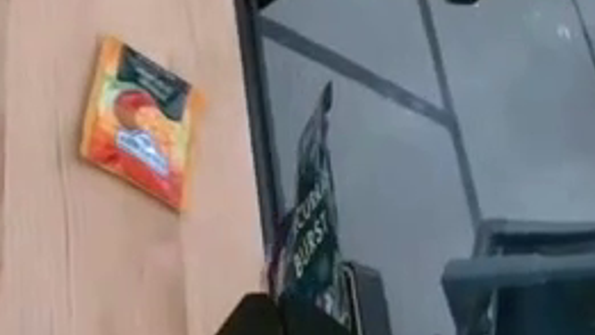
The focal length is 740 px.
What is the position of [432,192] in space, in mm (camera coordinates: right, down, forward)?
(404, 79, 2318)

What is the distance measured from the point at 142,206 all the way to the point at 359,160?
69.36 inches

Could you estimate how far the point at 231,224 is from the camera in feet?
1.257

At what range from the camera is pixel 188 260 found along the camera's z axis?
35.1 centimetres

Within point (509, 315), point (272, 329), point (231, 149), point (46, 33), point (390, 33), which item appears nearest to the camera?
point (272, 329)

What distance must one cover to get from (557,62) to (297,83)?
2047 millimetres

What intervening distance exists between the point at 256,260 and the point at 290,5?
1.845 meters

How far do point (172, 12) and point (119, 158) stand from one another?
0.115 meters

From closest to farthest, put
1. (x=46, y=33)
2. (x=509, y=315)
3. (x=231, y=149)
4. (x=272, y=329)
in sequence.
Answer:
(x=272, y=329), (x=46, y=33), (x=231, y=149), (x=509, y=315)

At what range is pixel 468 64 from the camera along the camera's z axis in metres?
2.903

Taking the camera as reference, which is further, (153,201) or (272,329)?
(153,201)

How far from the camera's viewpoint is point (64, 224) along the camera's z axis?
30.6cm

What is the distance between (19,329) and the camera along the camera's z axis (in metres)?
0.272

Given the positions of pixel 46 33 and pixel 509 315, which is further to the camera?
pixel 509 315

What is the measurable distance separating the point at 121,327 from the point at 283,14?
6.151 feet

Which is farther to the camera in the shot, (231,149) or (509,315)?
(509,315)

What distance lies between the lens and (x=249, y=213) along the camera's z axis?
398 mm

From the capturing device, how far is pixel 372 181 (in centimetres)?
210.0

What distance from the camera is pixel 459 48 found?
2.891 metres

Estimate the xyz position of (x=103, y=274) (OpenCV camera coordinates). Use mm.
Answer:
(-84, 46, 311)

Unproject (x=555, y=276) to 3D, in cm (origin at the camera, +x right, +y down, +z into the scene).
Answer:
(39.5, 17.1, 118.7)

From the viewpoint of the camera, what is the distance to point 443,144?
249.1 cm

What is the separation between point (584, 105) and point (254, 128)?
3536mm
